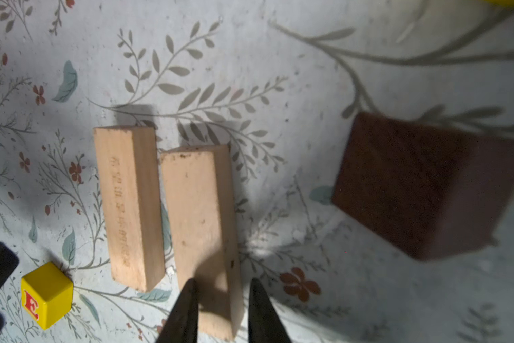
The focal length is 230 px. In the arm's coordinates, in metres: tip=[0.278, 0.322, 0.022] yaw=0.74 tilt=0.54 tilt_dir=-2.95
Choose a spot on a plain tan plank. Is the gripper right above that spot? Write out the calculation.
Plain tan plank: at (202, 230)
Where the gripper would land: (221, 292)
Gap right in the picture ≈ -0.006 m
Gap up in the picture ≈ 0.026 m
Picture right, in the arm's axes = (cos(yaw), sin(yaw)) = (cos(0.74), sin(0.74)) = (0.738, 0.674)
Picture up, in the arm's axes = (-sin(yaw), cos(yaw)) = (-0.674, 0.738)
Move = gap right × picture right + gap up × picture up = -0.006 × (0.738, 0.674) + 0.026 × (-0.674, 0.738) = (-0.022, 0.015) m
Target = tip + move = (0.278, 0.322) + (-0.022, 0.015) = (0.256, 0.337) m
Distance to move = √((-0.022)² + 0.015²) = 0.027 m
Lined up (within 0.02 m)? 0.027 ≥ 0.02, so no
